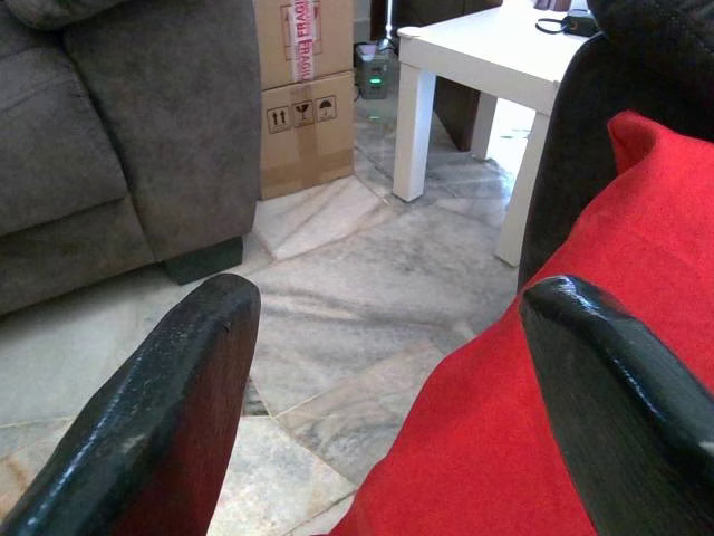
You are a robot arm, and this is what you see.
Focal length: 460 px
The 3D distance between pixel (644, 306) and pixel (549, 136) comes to 255 millimeters.
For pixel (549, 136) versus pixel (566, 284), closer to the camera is pixel (566, 284).
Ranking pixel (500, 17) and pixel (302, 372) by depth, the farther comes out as pixel (500, 17).
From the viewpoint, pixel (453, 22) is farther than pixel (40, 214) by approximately 272 millimeters.
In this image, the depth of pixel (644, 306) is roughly 252 millimeters.
